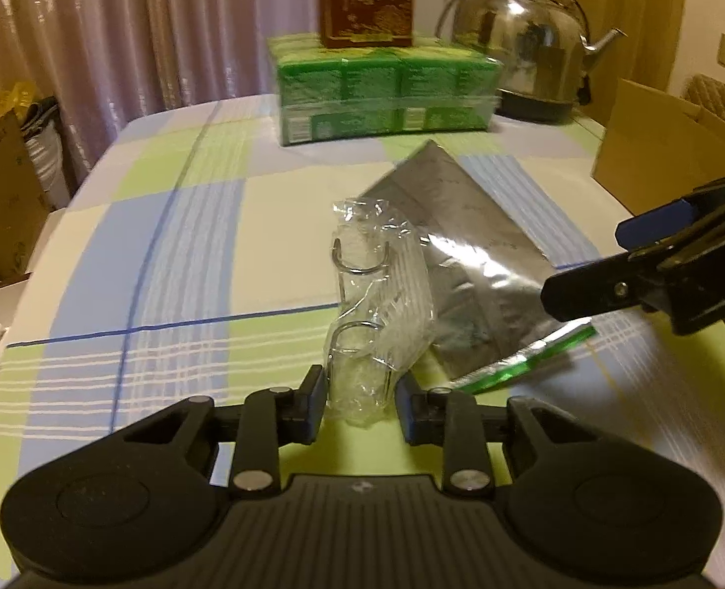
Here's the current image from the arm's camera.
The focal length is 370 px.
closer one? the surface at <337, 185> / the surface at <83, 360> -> the surface at <83, 360>
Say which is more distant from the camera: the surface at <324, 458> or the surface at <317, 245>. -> the surface at <317, 245>
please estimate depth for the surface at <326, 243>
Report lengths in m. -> ~0.265 m
